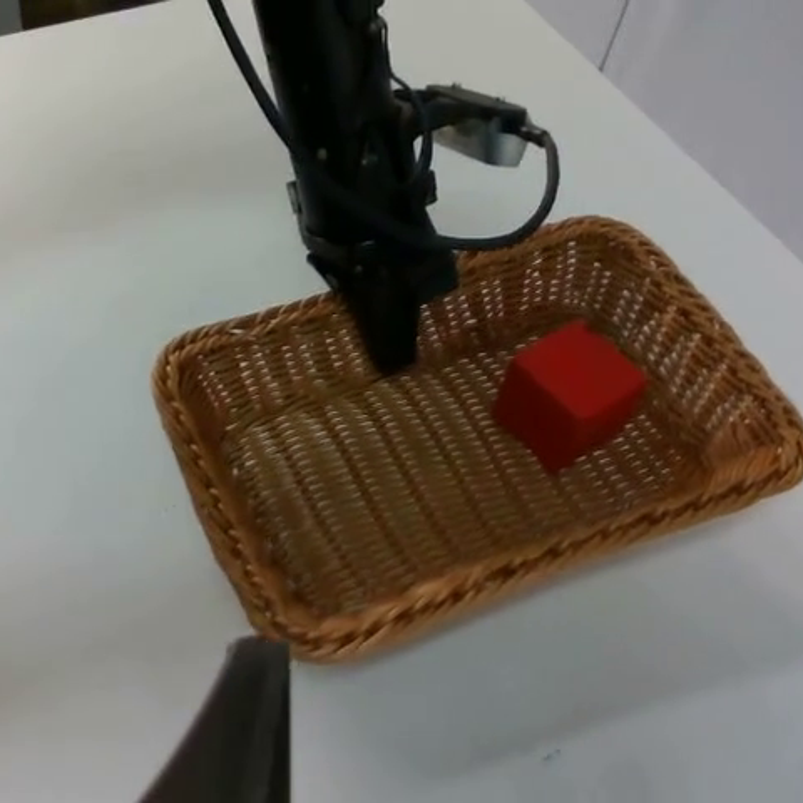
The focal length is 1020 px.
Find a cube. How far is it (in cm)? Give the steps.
Position in the image: (567, 390)
Endpoints: (520, 440), (615, 345)
Size in the image = sqrt((615 - 520)**2 + (440 - 345)**2) = 134 px
Physical size ~ 7.4 cm
Depth = focal length * physical size / size in the image = 1020 * 7.4 / 134 = 56.3 cm
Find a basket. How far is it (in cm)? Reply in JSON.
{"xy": [296, 619], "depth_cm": 46.4}
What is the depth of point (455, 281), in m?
0.50
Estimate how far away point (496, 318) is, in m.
0.63
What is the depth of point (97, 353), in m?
0.63
